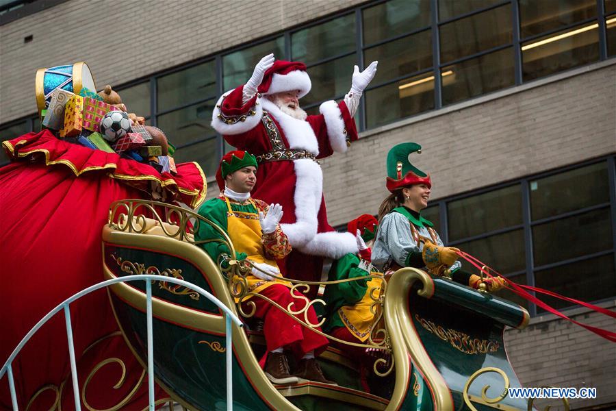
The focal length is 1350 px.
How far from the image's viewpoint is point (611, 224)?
722 inches

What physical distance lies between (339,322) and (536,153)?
8864mm

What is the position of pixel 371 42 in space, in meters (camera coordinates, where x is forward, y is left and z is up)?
(21.44, -1.01, 2.58)

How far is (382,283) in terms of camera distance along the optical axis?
10633 millimetres

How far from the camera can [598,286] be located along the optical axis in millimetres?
18078

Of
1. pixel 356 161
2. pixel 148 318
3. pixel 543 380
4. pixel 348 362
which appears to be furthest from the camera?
pixel 356 161

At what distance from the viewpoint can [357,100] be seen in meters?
12.2

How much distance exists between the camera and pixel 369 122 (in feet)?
69.5

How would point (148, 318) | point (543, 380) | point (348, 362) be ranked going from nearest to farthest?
point (148, 318) < point (348, 362) < point (543, 380)

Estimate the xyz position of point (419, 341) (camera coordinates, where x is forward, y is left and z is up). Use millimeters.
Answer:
(10164, -835, -1020)

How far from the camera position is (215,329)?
10203 mm

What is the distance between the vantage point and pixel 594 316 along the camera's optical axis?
17688 mm

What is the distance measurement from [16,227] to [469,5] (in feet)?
37.1

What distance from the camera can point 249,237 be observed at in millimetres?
10828

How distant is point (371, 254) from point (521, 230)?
8.03m

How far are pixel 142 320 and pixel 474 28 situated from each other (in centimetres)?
1113

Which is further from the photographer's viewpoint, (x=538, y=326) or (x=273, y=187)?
(x=538, y=326)

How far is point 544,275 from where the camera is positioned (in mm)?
18578

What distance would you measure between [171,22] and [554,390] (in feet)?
45.8

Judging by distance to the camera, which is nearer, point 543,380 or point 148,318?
point 148,318

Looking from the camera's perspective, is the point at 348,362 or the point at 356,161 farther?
the point at 356,161

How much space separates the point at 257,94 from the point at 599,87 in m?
8.68

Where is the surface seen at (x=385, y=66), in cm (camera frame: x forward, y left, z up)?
(2112, -121, 216)
